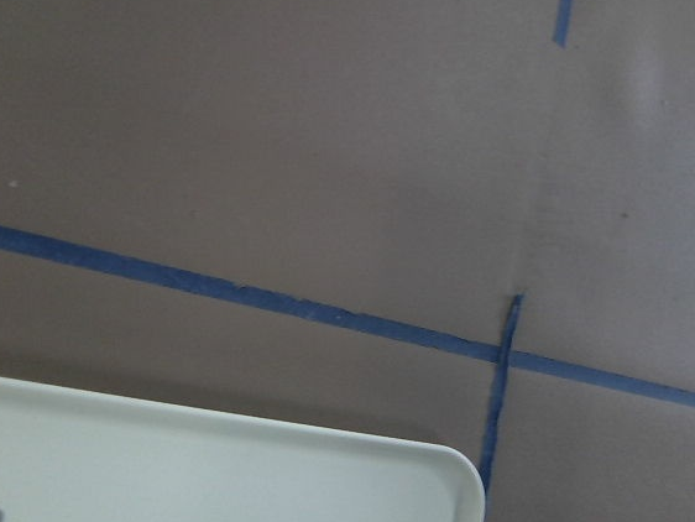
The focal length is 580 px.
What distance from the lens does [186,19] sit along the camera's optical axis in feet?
0.94

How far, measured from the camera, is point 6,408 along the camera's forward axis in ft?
0.79

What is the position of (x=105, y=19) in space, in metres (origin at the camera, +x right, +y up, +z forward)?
(-0.115, 0.115, 0.273)

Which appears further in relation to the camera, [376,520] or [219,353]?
[376,520]

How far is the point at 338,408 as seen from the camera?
302 millimetres

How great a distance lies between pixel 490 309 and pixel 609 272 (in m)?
0.10

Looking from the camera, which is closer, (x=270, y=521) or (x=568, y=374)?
(x=270, y=521)

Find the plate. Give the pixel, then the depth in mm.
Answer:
[314, 481], 291 mm

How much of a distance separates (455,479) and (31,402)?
21.7 centimetres

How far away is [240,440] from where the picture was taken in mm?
279

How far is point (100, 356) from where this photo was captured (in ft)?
0.85

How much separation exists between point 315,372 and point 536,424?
146 millimetres

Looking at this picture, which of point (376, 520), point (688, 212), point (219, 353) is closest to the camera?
point (219, 353)

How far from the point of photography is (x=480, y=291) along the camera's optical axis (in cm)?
34.2

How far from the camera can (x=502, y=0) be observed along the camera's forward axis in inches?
14.37

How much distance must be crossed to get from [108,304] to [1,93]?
10.5cm

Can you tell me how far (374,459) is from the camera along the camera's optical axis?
304 mm

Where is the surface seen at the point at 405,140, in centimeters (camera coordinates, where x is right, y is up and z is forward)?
(3.3, 6.9, 33.0)
